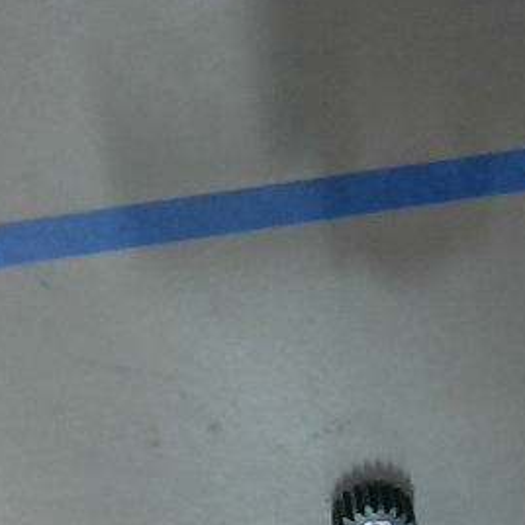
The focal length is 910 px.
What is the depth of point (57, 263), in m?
0.20
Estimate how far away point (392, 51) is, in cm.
19.0
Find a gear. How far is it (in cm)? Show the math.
Pixel: (373, 514)
Endpoints: (334, 522), (416, 522)
Span in the image = 416 - 334 = 82 px
Actual span ≈ 2.0 cm
Distance from the camera = focal length · actual span / span in the image = 910 · 2.0 / 82 = 22.2 cm
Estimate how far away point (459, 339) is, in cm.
21.8
